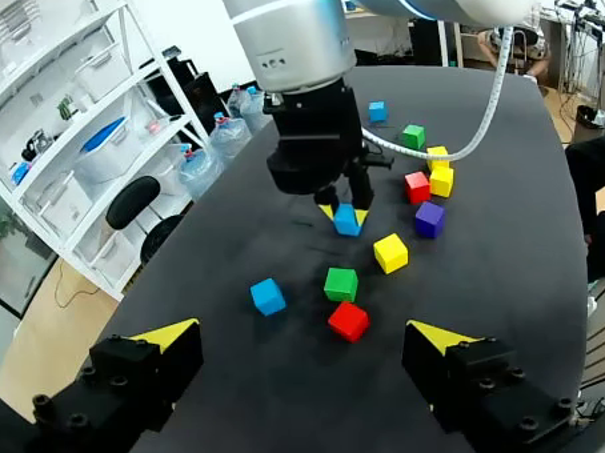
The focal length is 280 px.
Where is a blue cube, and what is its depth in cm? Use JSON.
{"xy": [268, 299], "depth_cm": 31.9}
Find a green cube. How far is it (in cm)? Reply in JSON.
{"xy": [343, 281], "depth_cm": 30.6}
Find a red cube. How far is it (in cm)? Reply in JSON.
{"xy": [348, 321], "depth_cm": 27.1}
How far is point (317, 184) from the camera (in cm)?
25.3
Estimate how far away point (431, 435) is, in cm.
18.9
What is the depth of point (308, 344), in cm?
29.8
